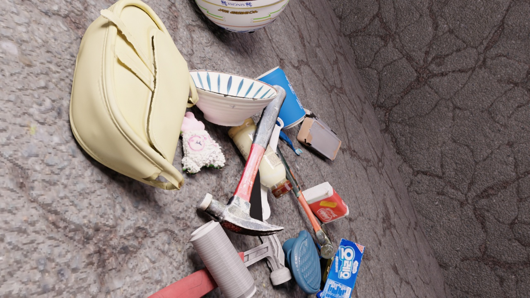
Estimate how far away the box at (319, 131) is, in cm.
115.4
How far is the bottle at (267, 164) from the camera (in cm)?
72.9
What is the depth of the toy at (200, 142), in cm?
61.3
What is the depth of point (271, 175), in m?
0.782
